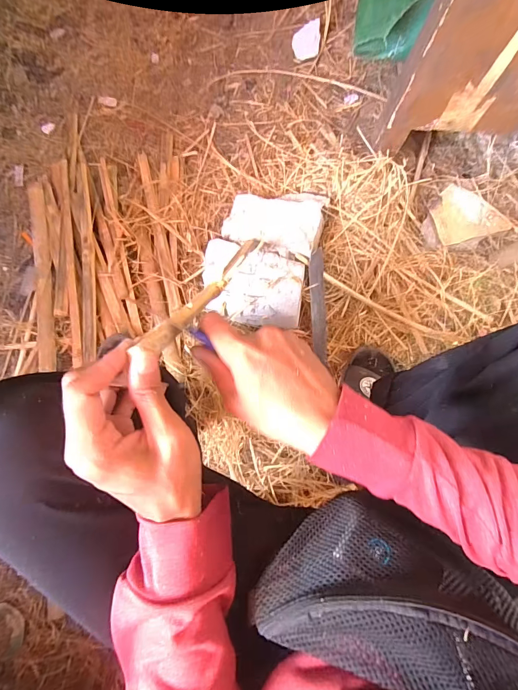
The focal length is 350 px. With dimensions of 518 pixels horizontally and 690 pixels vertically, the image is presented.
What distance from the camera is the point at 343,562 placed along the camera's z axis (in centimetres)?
28.1

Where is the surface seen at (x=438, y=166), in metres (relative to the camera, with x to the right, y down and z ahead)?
(0.440, -0.439, 0.851)

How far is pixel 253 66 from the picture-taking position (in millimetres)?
887

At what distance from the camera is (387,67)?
846 mm

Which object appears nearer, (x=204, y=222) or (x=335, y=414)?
(x=335, y=414)

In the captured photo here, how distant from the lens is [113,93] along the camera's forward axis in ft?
2.91

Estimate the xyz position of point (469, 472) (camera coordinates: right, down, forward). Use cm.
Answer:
(14.1, 8.6, 23.3)

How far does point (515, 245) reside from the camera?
27.39 inches

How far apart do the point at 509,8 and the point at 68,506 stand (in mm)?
778

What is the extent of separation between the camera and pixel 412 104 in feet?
1.99

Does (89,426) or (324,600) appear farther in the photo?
(324,600)

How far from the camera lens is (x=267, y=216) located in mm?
695

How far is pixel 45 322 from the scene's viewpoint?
0.74 m

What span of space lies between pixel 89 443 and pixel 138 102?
96.7 cm

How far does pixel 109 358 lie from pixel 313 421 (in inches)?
5.59

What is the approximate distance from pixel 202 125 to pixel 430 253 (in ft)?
2.04

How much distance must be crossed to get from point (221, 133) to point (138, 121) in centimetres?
21.3

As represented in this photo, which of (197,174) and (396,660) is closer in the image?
(396,660)

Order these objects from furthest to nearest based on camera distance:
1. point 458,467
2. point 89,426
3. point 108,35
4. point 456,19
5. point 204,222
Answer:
point 108,35 → point 204,222 → point 456,19 → point 458,467 → point 89,426

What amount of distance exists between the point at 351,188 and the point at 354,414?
616mm

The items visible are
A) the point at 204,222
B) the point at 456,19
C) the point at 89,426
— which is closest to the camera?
the point at 89,426

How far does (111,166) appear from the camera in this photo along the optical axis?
0.84 m

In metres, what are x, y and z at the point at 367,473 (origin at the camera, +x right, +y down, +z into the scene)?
(0.073, 0.087, 0.235)
